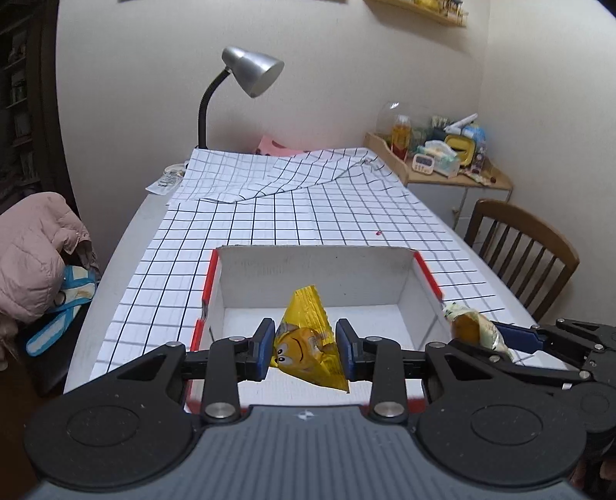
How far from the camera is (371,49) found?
2.850 feet

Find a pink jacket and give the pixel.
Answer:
[35,245]

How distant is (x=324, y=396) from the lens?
1.014 ft

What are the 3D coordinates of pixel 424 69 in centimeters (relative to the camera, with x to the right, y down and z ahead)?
(49.6, -77.7, 93.9)

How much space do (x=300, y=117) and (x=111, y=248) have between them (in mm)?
991

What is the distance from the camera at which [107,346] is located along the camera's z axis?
12.74 inches

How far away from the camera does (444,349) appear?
93mm

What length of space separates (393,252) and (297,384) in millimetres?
213

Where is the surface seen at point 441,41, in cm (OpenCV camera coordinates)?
(57.8, -91.3, 86.6)

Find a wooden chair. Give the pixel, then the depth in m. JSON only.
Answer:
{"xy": [523, 245], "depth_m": 0.853}

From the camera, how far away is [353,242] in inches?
22.87

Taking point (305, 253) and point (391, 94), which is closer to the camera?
point (305, 253)

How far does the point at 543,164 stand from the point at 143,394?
1.299 meters

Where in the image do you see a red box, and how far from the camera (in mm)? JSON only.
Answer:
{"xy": [406, 265], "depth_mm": 395}

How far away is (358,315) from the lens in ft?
1.372

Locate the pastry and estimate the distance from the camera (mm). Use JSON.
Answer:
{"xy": [467, 325], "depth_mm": 171}

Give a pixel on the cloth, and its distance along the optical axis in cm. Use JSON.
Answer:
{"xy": [308, 180], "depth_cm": 82.6}

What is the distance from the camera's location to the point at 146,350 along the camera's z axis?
1.094 ft

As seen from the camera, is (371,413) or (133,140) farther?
(133,140)

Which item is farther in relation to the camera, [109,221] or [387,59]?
[109,221]

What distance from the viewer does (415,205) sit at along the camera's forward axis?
2.489 feet

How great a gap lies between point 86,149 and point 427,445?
126.0 cm

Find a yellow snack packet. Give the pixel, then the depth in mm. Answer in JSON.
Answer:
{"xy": [308, 342], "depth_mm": 130}
